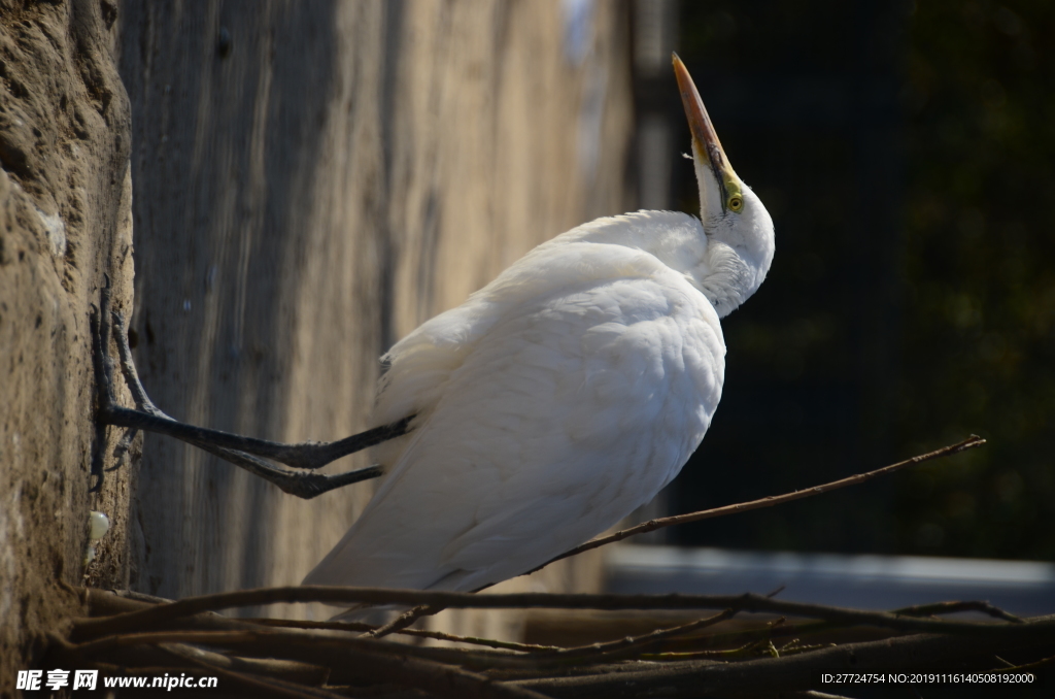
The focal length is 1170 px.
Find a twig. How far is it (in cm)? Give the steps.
Pixel: (763, 500)
Edge pixels: (523, 573), (982, 443)
Apparent size = sqrt((982 - 523)^2 + (573 - 443)^2) = 477 px
True size ≈ 35.0 cm
Distance from the camera = focal length * true size / apparent size = 1170 * 35.0 / 477 = 85.8 cm
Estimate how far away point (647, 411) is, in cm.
89.2
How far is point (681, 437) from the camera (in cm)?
91.5
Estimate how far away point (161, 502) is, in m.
0.843
